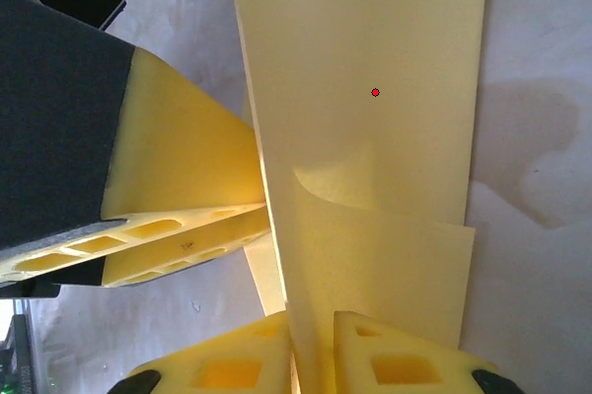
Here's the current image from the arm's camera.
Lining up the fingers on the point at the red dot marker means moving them 0.7 inches to the right and 1.9 inches up.
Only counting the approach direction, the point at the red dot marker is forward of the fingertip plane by 1.7 inches.
